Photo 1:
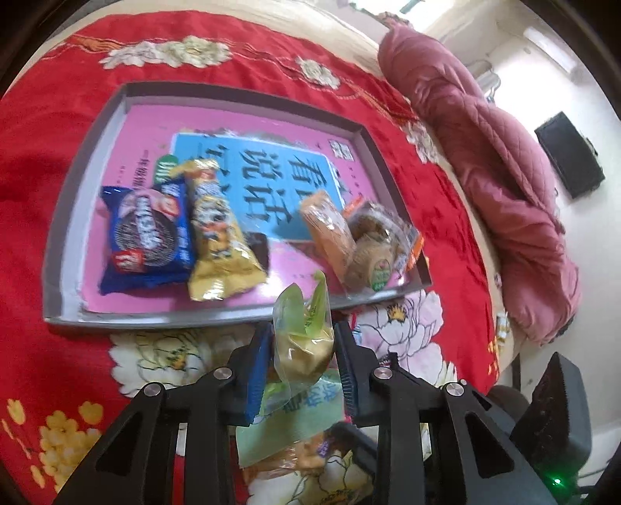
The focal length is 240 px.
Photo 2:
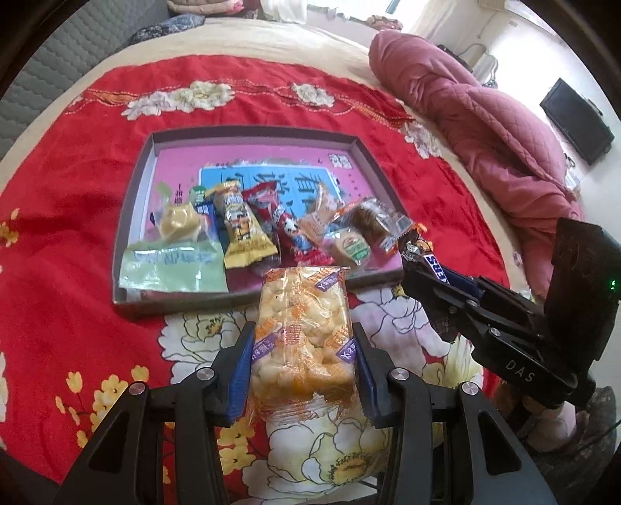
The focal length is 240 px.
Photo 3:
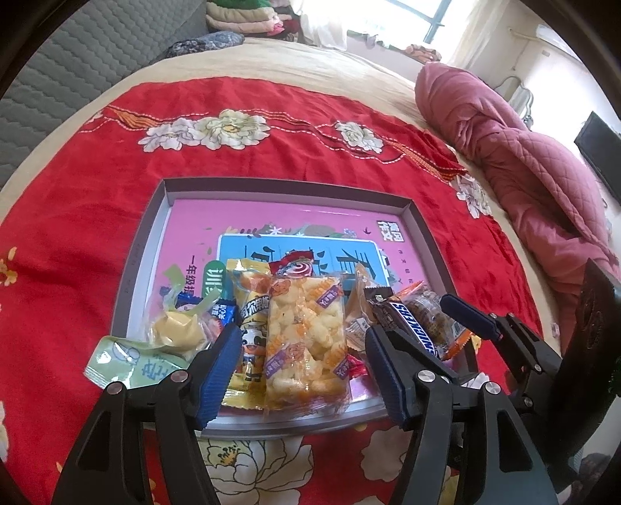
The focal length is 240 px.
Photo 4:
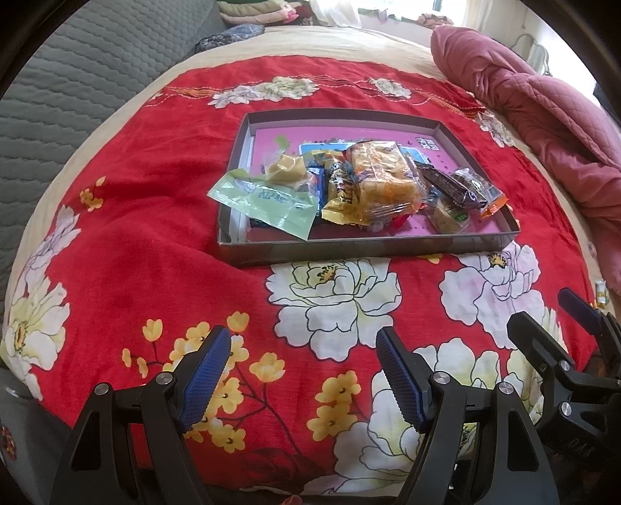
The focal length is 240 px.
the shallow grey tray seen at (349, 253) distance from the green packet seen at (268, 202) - 72 millimetres
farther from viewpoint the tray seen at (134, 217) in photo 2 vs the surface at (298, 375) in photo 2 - the tray seen at (134, 217) in photo 2
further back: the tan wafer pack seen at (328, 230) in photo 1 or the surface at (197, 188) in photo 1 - the tan wafer pack seen at (328, 230) in photo 1
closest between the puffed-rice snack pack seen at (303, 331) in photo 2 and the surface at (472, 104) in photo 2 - the puffed-rice snack pack seen at (303, 331) in photo 2
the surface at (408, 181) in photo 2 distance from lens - 359 millimetres
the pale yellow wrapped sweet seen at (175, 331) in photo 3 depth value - 115 millimetres
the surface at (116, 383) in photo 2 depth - 124 millimetres
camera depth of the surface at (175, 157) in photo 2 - 245 millimetres
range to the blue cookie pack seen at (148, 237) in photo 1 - 114 millimetres
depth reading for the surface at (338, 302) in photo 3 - 146 millimetres
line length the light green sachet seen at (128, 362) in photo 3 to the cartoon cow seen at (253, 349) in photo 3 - 81 millimetres
